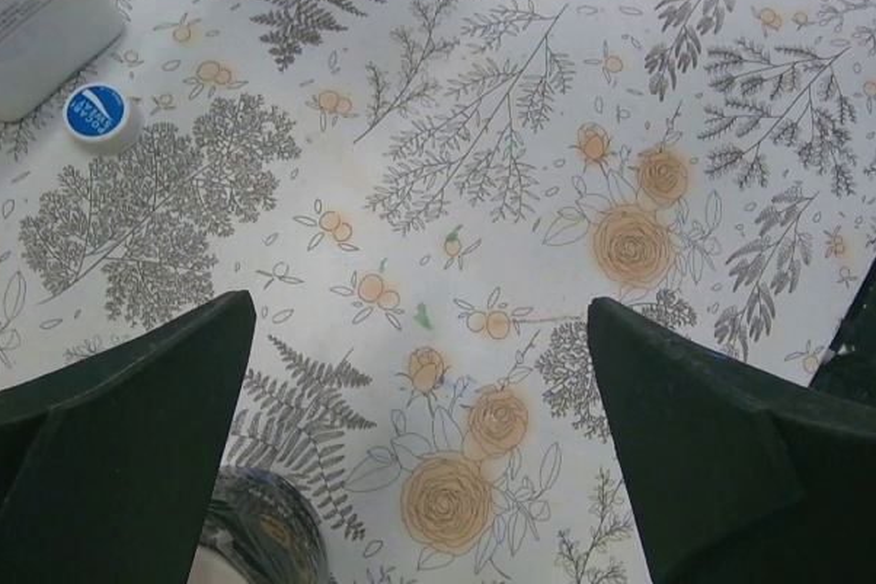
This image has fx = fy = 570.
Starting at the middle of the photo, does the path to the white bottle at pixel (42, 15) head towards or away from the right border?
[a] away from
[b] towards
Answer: a
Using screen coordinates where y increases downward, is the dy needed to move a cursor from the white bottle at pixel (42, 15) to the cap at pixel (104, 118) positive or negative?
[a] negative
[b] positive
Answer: b
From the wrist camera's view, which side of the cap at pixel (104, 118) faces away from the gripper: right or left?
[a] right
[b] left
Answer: b
